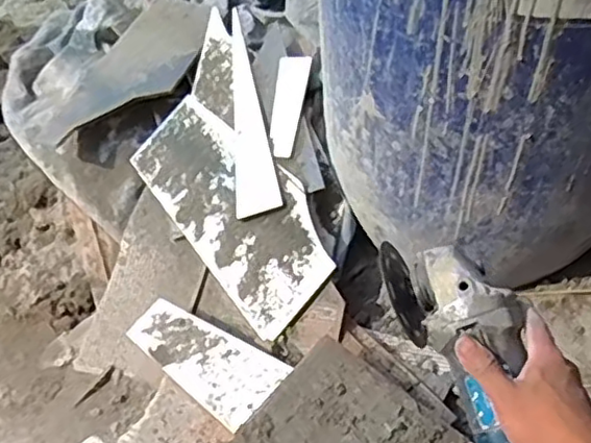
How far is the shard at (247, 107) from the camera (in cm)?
108.9
